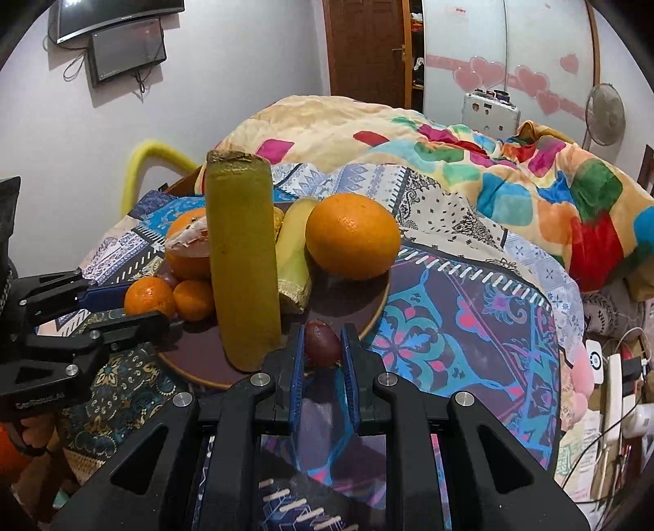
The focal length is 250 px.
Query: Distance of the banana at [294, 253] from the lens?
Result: 164 mm
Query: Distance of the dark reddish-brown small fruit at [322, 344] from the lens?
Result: 112 mm
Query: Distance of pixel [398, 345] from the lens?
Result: 152 mm
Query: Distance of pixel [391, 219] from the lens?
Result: 155 mm
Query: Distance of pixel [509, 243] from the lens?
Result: 316 mm
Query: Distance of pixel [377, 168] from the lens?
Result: 380 mm
